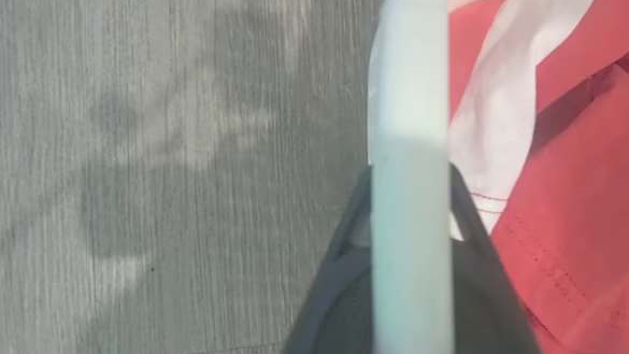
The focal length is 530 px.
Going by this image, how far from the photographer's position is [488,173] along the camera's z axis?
17.4cm

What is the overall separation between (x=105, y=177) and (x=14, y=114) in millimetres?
52

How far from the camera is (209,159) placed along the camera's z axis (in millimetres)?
288

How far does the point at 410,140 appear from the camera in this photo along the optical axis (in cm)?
7.2

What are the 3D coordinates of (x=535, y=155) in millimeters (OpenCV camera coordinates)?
(78, -7, 177)

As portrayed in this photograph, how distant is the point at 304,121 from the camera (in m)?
0.288

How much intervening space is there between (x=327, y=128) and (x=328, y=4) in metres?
0.068

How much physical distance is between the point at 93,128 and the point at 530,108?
0.214 meters

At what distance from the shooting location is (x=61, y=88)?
284 millimetres

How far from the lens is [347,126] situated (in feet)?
0.946

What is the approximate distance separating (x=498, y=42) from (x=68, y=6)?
217 millimetres

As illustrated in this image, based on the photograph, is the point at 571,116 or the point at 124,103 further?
the point at 124,103

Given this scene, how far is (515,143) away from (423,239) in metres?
0.117

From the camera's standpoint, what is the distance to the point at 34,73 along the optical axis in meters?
0.284

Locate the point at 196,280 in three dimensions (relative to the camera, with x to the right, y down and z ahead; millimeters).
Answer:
(-57, 51, 291)

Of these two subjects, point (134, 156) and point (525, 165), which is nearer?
point (525, 165)

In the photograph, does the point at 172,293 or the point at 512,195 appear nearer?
the point at 512,195

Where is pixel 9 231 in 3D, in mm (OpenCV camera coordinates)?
(-143, 25, 288)

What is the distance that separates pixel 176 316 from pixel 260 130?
10.1 cm

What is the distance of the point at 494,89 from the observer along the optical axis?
172 millimetres

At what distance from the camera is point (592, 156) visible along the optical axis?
169 mm
